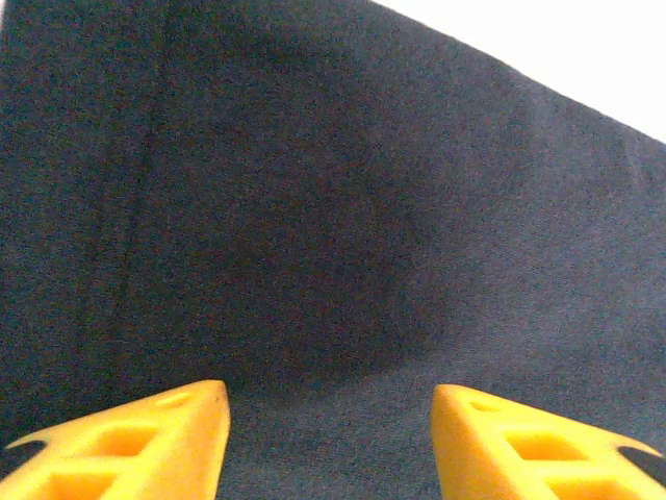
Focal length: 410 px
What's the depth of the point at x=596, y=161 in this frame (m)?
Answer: Its depth is about 0.139 meters.
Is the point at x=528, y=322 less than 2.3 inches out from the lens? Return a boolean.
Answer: false
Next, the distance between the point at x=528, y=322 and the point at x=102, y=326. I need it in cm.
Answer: It comes to 12.0 centimeters.
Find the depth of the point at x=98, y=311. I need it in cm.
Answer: 8.7 centimeters or so.
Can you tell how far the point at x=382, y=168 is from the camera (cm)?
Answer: 11.0 centimeters from the camera.
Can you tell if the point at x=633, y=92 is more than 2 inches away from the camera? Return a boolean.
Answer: true
